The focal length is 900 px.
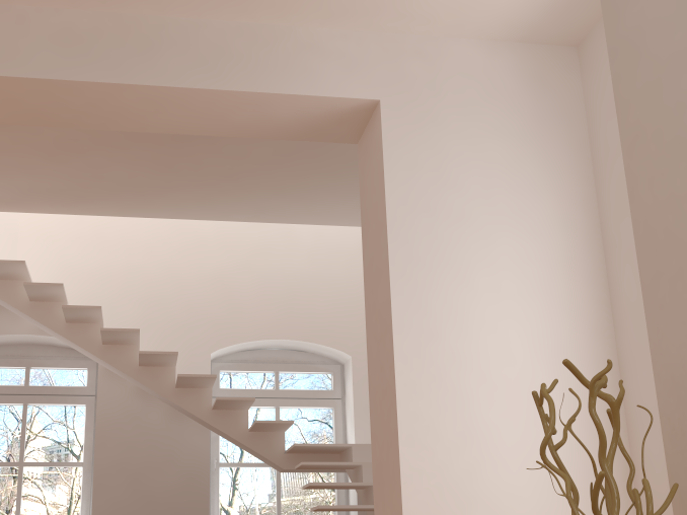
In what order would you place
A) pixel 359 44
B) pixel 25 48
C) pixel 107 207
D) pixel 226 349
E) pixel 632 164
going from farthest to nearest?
1. pixel 226 349
2. pixel 107 207
3. pixel 359 44
4. pixel 25 48
5. pixel 632 164

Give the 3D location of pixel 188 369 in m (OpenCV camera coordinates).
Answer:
(-1.38, 1.00, 7.94)

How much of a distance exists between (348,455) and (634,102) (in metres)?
5.19

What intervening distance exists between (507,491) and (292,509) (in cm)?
606

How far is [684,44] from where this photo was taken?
80.8 inches

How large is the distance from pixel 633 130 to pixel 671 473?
0.81 m

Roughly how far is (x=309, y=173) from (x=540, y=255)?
7.54 ft

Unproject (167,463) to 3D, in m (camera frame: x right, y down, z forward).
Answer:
(-1.52, 1.78, 7.62)

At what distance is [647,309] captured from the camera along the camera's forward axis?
214 cm

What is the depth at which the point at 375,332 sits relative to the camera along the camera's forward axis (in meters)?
4.56

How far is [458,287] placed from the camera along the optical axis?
4401 mm

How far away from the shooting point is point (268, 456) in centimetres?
717

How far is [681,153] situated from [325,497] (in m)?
8.43

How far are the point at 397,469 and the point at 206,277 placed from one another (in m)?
4.52

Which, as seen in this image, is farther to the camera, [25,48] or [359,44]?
[359,44]

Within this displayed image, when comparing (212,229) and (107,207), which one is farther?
(212,229)

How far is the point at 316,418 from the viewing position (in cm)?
1018

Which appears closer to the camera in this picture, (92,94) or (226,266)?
(92,94)

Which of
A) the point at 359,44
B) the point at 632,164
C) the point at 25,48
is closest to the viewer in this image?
the point at 632,164

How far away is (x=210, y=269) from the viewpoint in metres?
8.30

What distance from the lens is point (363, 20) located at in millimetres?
4688

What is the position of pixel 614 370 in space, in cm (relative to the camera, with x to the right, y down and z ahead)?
(130, 55, 443)

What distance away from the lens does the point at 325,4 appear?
4539 mm
